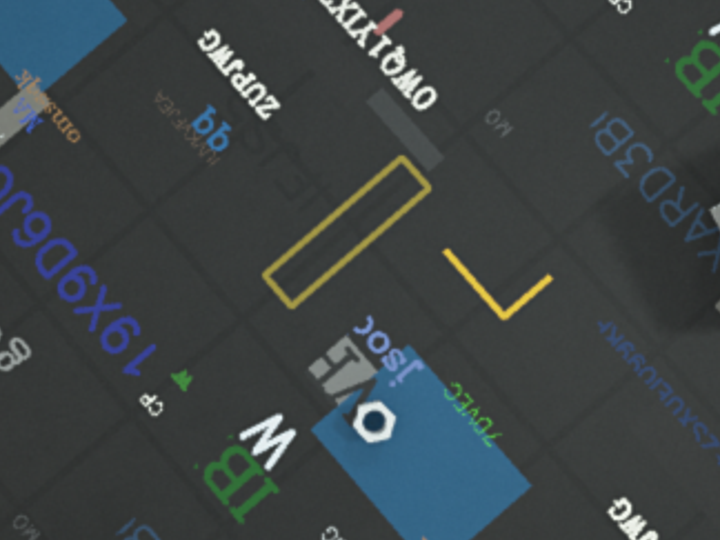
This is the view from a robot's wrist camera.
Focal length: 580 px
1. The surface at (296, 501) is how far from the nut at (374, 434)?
3.8 centimeters.
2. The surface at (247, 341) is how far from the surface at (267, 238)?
3.8 centimeters.
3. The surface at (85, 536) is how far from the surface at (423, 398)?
13.2 centimeters.
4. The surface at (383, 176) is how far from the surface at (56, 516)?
17.2 centimeters.
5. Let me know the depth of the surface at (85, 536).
19.4 centimeters.
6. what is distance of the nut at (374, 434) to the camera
20.0 centimeters.
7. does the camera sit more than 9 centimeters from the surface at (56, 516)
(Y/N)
Y.
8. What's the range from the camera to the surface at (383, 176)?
21.9 centimeters.
